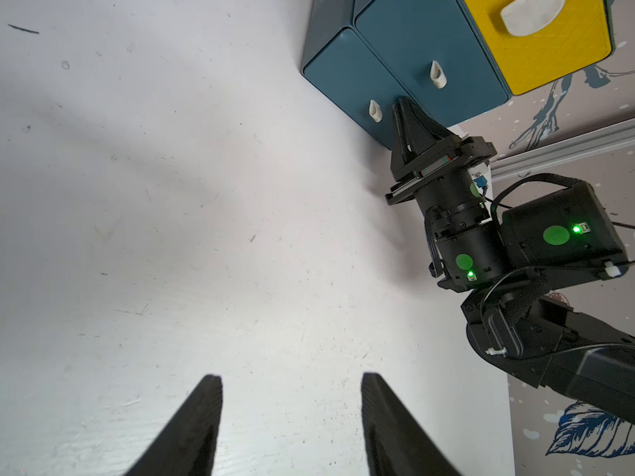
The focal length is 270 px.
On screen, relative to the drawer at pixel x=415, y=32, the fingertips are lower.
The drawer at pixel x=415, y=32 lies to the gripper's right.
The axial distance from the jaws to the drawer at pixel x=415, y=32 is 23.0 centimeters.
